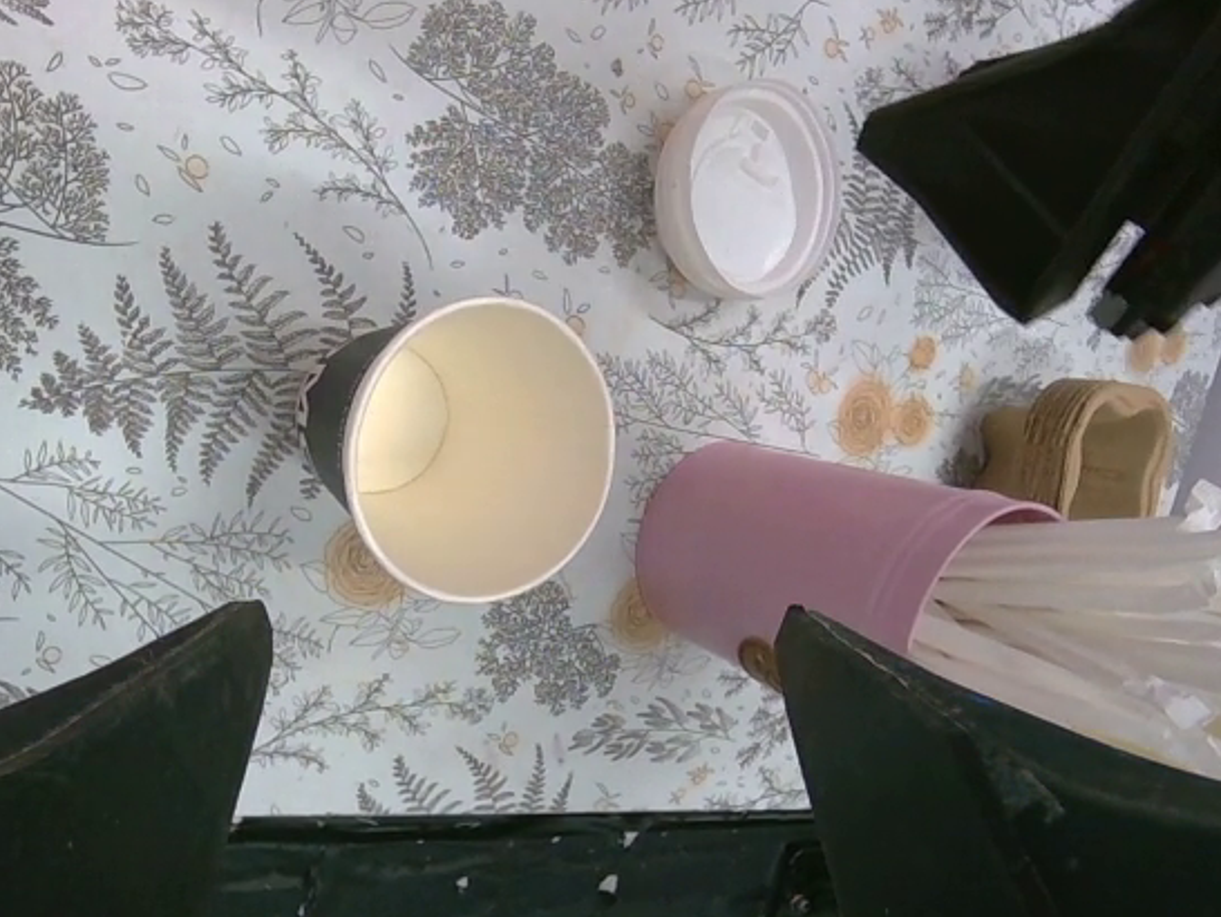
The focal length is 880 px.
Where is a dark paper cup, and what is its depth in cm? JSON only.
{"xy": [457, 430], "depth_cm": 35.5}
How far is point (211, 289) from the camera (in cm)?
31.1
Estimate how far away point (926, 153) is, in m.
0.235
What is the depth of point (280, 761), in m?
0.362
